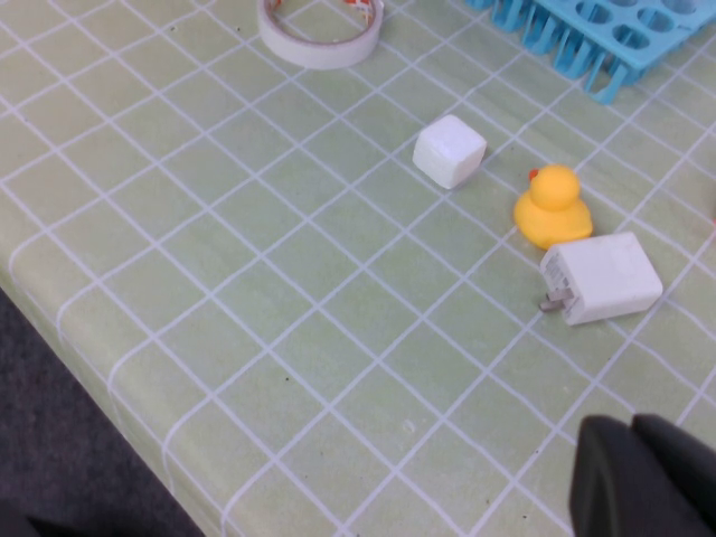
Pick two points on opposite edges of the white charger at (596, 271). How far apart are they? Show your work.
Actual size: about 4.9 cm
Edges: (590, 239), (605, 318)
Size in pixels = sqrt((605 - 590)^2 + (318 - 239)^2) = 80 px
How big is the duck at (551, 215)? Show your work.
Actual size: about 4.8 cm
Edges: (538, 169), (560, 242)
Size in pixels = sqrt((560 - 538)^2 + (242 - 169)^2) = 76 px
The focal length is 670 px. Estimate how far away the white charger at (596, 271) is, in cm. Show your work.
Distance from the camera = focal length * actual size / size in pixels = 670 * 4.9 / 80 = 41.0 cm
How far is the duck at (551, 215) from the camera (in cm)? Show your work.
Distance from the camera = focal length * actual size / size in pixels = 670 * 4.8 / 76 = 42.3 cm
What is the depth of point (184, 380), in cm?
37.5
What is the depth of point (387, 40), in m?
0.542
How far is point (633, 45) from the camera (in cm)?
50.3
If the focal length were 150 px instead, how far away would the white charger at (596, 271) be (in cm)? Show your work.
Distance from the camera = focal length * actual size / size in pixels = 150 * 4.9 / 80 = 9.2 cm
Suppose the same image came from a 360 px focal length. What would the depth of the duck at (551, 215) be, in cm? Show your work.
Distance from the camera = focal length * actual size / size in pixels = 360 * 4.8 / 76 = 22.7 cm
